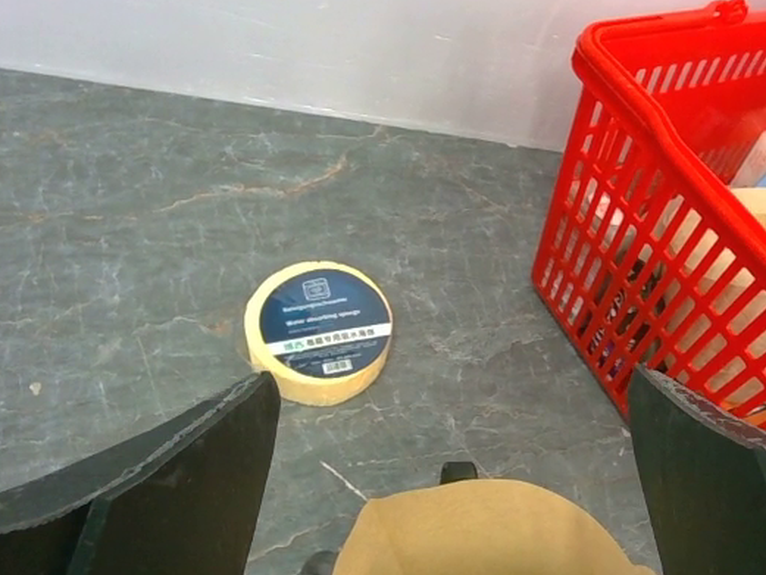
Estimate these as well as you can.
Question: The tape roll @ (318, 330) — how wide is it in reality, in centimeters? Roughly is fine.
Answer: Around 10 cm

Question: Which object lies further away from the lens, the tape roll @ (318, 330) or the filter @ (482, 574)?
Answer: The tape roll

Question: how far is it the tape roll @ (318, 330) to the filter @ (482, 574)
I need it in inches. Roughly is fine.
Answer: Around 9 in

